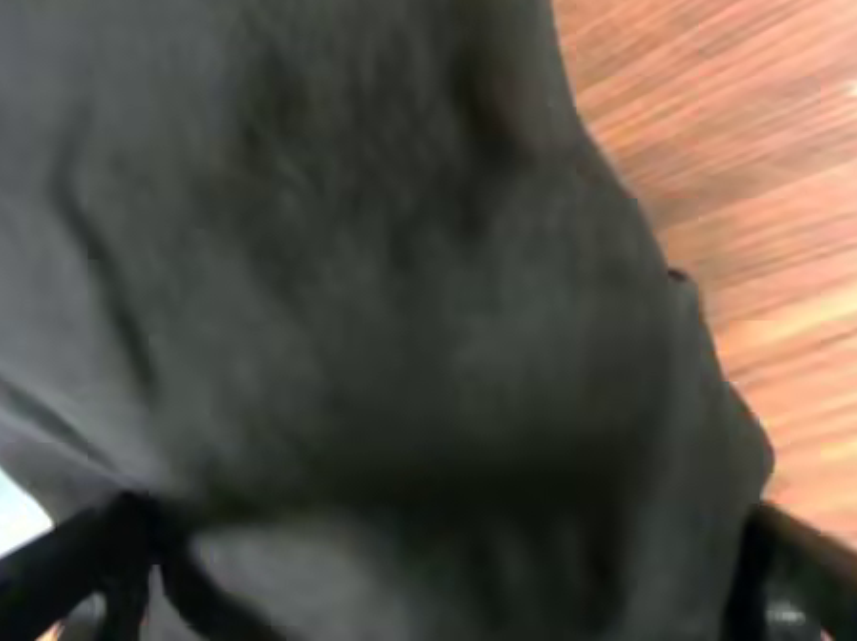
Approach-axis distance from fingertips to the black cloth located at column 378, row 281, please. Report lengths in m. No need to be exact. Return JSON.
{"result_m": 0.03}

The black cloth located at column 378, row 281 — how much sideways and how much up or down to line up? Report lengths in m. No need to be exact. Return JSON. Use signs: + is right and up.
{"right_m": -0.01, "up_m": 0.03}

